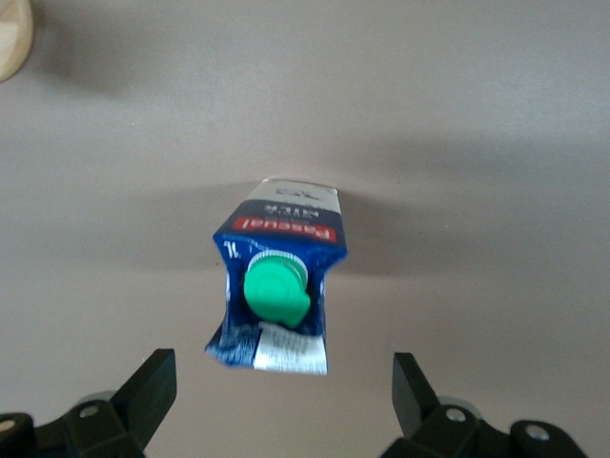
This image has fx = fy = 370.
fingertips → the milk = 0.038 m
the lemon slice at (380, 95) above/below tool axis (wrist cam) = No lemon slice in view
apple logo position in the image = No apple logo visible
